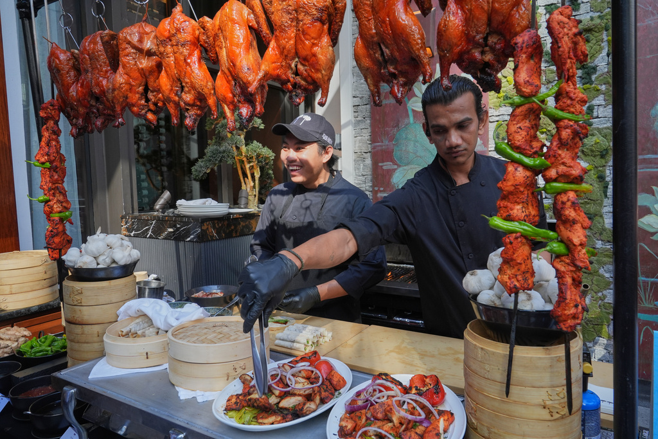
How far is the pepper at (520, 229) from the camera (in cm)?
85.5
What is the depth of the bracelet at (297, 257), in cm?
100.0
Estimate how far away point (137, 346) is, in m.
1.262
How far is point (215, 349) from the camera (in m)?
1.073
